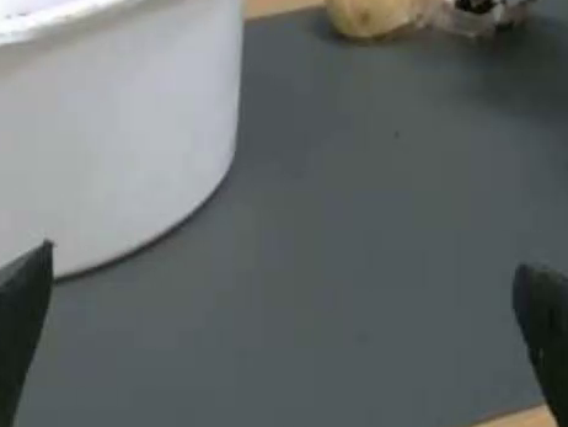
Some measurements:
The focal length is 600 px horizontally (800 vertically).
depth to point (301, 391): 20.7 centimetres
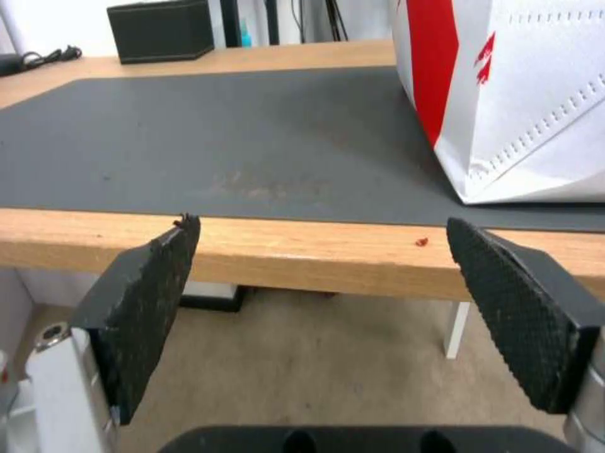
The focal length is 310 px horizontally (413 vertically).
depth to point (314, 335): 117.9 centimetres
